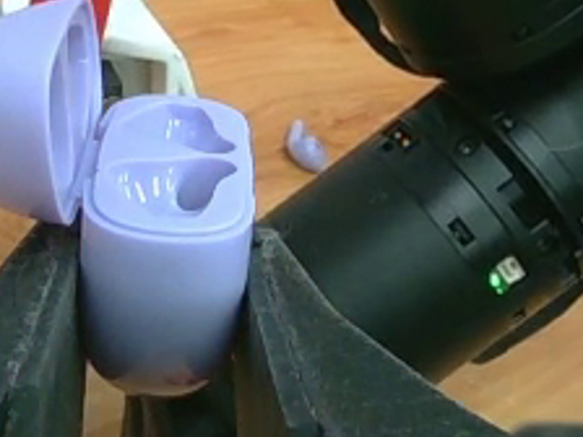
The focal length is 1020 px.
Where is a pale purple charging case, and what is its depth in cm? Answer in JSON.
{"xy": [154, 172], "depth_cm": 12.1}
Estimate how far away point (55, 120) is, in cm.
11.9
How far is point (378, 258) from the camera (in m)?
0.220
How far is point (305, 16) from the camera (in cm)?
57.6
